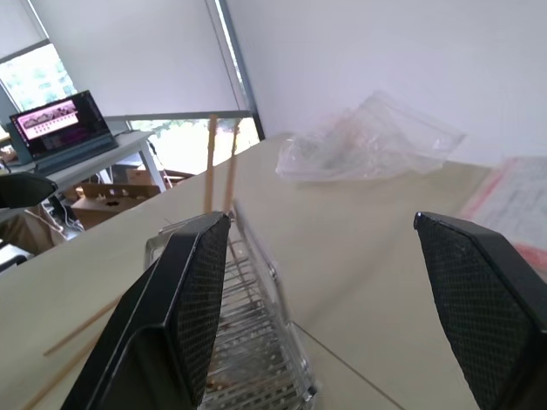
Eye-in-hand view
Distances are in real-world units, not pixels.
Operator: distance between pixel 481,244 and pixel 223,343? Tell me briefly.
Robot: Looks like 31.0 cm.
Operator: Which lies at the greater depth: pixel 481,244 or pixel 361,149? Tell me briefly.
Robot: Pixel 361,149 lies farther out.
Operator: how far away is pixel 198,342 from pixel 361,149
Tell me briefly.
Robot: That's roughly 55.7 cm.
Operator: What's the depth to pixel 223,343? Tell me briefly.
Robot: 33.9 cm.
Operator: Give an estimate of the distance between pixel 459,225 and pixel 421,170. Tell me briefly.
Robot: Roughly 50.9 cm.
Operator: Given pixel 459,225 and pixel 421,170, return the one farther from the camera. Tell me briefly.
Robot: Pixel 421,170 is further away.
